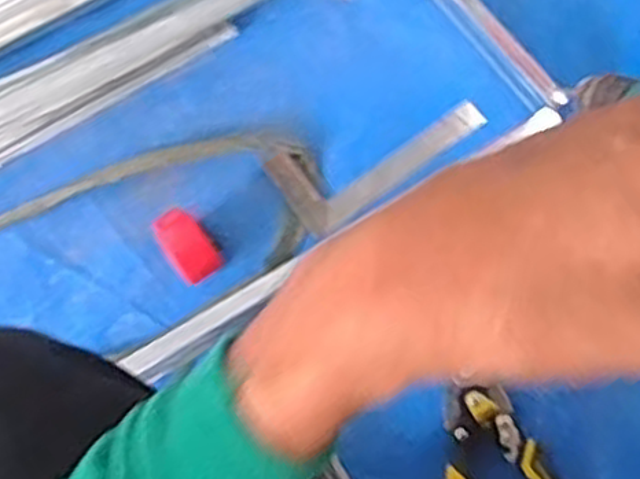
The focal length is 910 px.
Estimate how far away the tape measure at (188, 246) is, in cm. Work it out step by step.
Edges: (165, 211), (209, 276)
Actual span ~ 7.2 cm
Apparent span = sqrt((209 - 165)**2 + (276 - 211)**2) = 78 px
Depth = focal length * actual span / apparent span = 910 * 7.2 / 78 = 84.0 cm
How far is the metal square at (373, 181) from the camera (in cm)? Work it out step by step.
Edges: (298, 220), (473, 103)
Actual span ~ 20.6 cm
Apparent span = sqrt((473 - 298)**2 + (220 - 103)**2) = 211 px
Depth = focal length * actual span / apparent span = 910 * 20.6 / 211 = 88.8 cm
